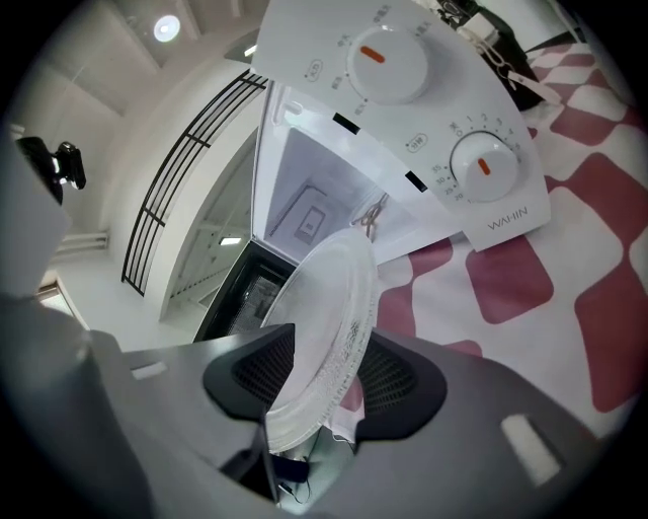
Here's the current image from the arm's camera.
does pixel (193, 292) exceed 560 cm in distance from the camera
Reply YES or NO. NO
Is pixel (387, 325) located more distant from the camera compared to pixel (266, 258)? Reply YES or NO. NO
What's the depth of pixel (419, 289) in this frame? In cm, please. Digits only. 17.6
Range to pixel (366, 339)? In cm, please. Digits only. 7.2
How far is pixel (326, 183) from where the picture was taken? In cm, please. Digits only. 46.9
